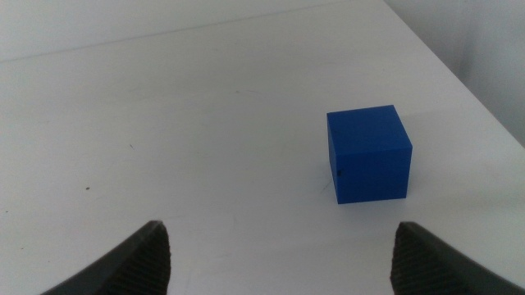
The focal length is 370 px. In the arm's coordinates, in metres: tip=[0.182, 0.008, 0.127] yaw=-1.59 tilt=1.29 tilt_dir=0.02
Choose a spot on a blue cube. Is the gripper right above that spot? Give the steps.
Blue cube: at (368, 153)
Spot straight below the gripper: below the picture
Error right in the picture ~ 0.055 m
Error up in the picture ~ 0.119 m
Picture right, in the arm's axes = (cos(yaw), sin(yaw)) = (cos(-1.59), sin(-1.59)) = (-0.019, -1.000)
Picture up, in the arm's axes = (-sin(yaw), cos(yaw)) = (1.000, -0.019)
Move = error right * picture right + error up * picture up = 0.055 * (-0.019, -1.000) + 0.119 * (1.000, -0.019) = (0.118, -0.057) m
Goal = tip + move = (0.182, 0.008) + (0.118, -0.057) = (0.300, -0.049) m
Length of the move = sqrt(0.118**2 + (-0.057)**2) = 0.131 m
Lined up (within 0.02 m)? 0.131 >= 0.02, so no
